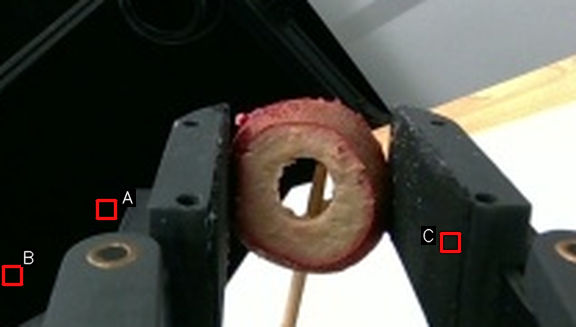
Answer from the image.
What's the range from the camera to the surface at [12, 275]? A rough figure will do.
125 cm
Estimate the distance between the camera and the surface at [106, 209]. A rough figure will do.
138 cm
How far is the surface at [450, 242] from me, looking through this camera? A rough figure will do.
8 cm
